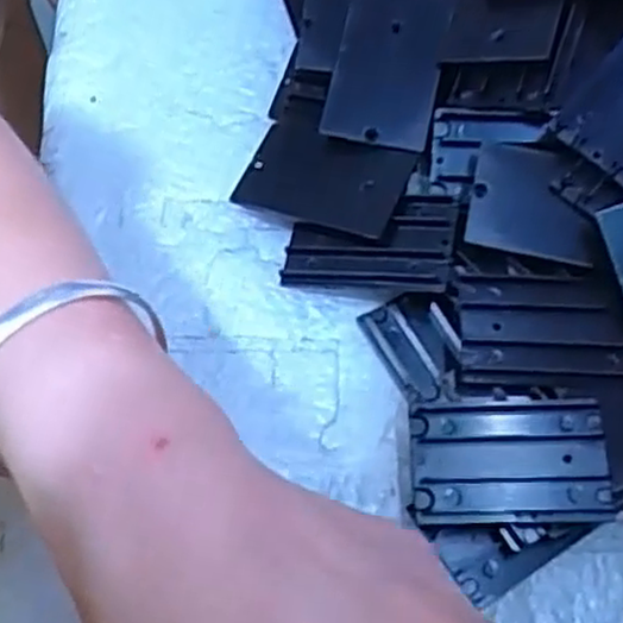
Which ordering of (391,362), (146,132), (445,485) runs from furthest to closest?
(146,132)
(391,362)
(445,485)

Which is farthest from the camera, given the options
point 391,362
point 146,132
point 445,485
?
point 146,132

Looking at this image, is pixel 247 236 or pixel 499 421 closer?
pixel 499 421

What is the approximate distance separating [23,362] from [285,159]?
148 millimetres

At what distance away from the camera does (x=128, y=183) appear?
30.7cm

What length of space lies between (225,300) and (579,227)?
0.379 feet

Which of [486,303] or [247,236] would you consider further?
[247,236]

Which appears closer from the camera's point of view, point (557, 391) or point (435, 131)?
point (557, 391)

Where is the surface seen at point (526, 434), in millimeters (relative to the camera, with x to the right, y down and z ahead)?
(63, 36, 263)

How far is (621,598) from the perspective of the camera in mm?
262

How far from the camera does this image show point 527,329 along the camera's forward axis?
0.895 ft

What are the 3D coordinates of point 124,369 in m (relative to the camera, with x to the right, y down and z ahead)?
(-0.040, 0.012, 0.190)

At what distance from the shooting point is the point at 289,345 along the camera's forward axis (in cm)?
29.1

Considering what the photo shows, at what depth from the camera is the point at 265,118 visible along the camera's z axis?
12.78 inches

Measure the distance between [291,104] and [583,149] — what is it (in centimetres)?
10.2

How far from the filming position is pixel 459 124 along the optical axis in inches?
11.98

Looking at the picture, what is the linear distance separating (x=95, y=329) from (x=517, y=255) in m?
0.144

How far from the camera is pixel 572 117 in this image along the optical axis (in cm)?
28.6

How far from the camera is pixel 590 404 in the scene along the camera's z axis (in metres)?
0.266

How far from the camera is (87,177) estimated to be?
30.9 cm

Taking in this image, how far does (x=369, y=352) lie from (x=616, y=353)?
7.5 centimetres

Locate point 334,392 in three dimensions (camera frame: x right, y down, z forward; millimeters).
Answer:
(7, 26, 287)

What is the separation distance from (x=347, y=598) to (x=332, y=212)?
0.501 feet
